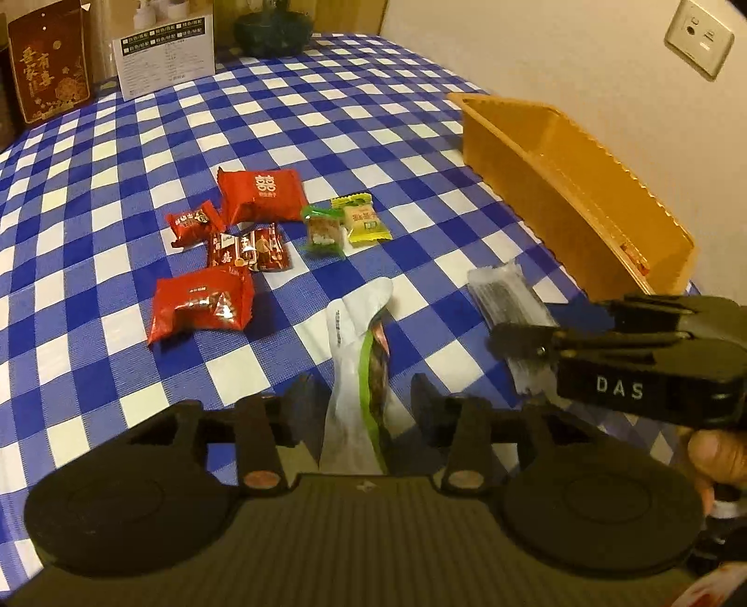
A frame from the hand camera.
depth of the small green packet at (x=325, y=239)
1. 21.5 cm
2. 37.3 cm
1
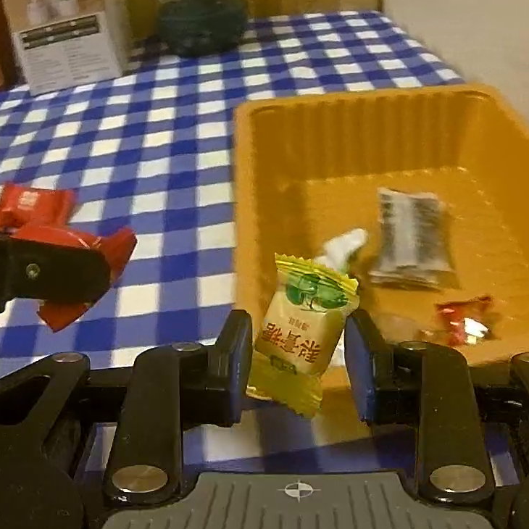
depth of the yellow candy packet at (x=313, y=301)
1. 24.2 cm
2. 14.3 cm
2
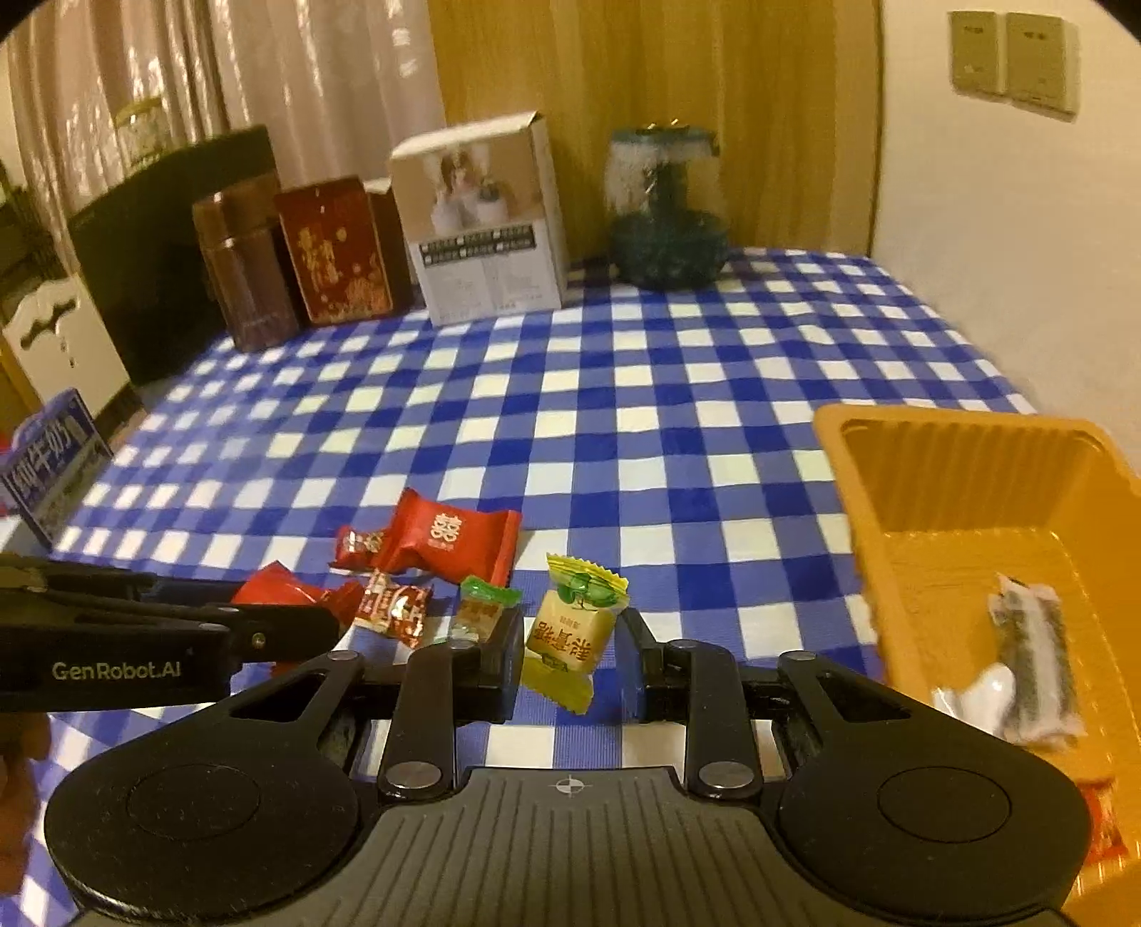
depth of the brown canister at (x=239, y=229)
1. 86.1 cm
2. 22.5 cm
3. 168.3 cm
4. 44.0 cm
4
